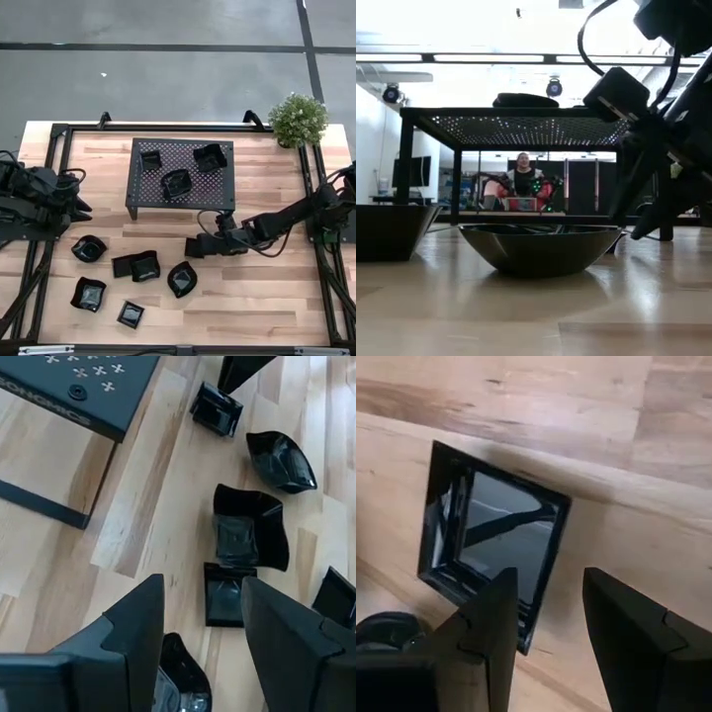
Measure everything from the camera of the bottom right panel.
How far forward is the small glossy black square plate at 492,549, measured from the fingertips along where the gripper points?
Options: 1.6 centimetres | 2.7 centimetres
2.7 centimetres
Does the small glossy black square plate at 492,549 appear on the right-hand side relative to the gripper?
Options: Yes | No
No
